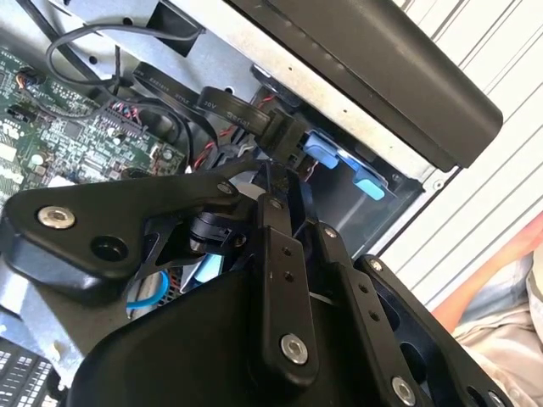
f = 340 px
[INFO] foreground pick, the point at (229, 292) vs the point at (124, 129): the point at (229, 292)
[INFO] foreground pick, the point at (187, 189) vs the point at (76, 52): the point at (187, 189)
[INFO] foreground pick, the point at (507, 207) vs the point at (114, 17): the point at (114, 17)
